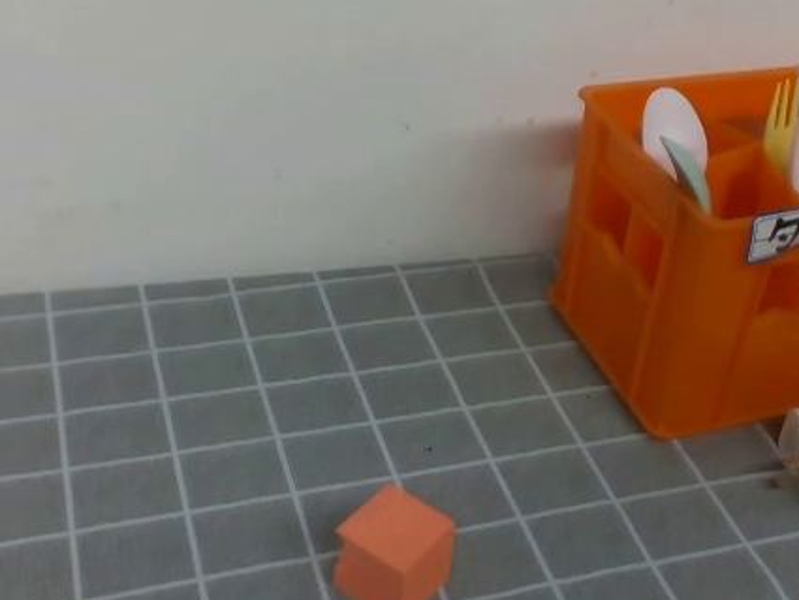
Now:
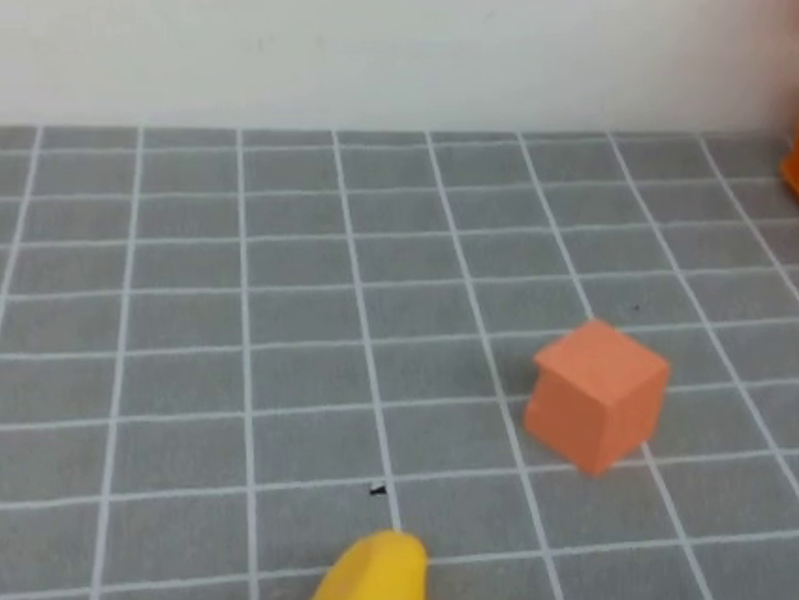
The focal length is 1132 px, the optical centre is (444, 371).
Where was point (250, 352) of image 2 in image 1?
[76, 537]
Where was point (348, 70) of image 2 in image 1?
[149, 231]
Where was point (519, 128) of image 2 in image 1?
[315, 268]
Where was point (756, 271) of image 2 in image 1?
[532, 400]
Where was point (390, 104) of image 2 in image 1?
[192, 257]
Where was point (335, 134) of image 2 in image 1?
[142, 289]
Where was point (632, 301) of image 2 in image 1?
[425, 443]
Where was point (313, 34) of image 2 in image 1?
[112, 204]
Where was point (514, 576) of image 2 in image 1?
out of view
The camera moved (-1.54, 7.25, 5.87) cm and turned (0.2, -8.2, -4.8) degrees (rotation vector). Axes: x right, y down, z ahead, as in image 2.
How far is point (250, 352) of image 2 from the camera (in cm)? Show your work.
Match in image 1: (76, 537)
Lens distortion: small
Without the rotation = (76, 537) rotated by (-0.2, 8.2, 4.8) degrees = (236, 511)
Disparity in y = 511 - 352 = 159 px
Pixels from centre = 511 - 371 = 140 px
Depth = (focal length * move down - pixels from centre * move ahead) / disparity = (1132 * 7.25 - 140 * 5.87) / 159 = (8207 - 821.8) / 159 = 7385.2 / 159 = 46.4 cm
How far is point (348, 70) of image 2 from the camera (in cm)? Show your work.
Match in image 1: (149, 231)
Lens distortion: small
Without the rotation = (149, 231) rotated by (-0.2, 8.2, 4.8) degrees = (329, 222)
Disparity in y = 222 - 70 = 152 px
Pixels from centre = 222 - 371 = -149 px
Depth = (focal length * move down - pixels from centre * move ahead) / disparity = (1132 * 7.25 - (-149) * 5.87) / 152 = (8207 - (-874.63)) / 152 = 9081.63 / 152 = 59.7 cm
